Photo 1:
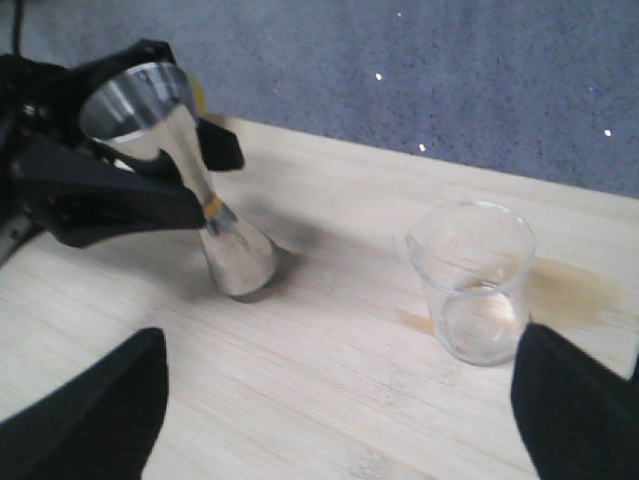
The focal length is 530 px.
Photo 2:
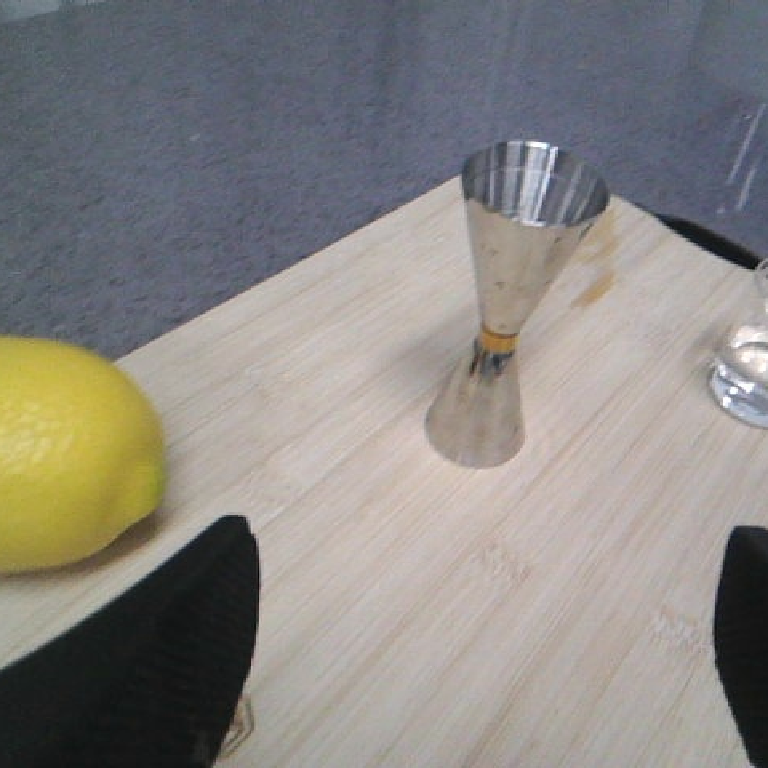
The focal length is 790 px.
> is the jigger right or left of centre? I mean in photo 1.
Left.
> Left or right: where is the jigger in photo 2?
Right.
